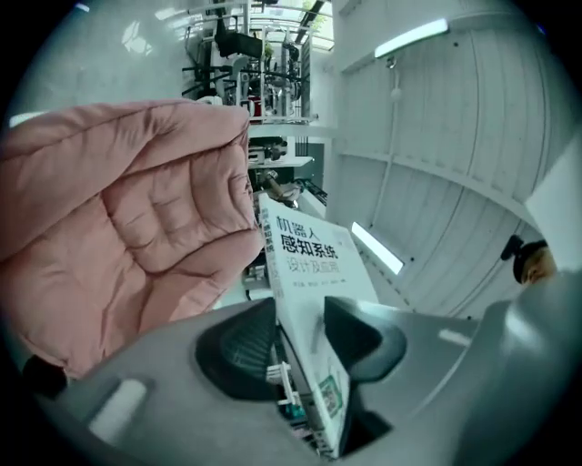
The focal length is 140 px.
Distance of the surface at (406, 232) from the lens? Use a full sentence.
From the lens, the surface at (406, 232) is about 1.82 m away.

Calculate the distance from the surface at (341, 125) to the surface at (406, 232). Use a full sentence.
Measured in 3D, the distance from the surface at (341, 125) to the surface at (406, 232) is 2.66 m.

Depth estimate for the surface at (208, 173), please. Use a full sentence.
By my estimate, the surface at (208, 173) is 0.40 m from the camera.

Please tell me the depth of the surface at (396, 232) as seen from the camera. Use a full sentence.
The camera sees the surface at (396, 232) at a depth of 2.03 m.

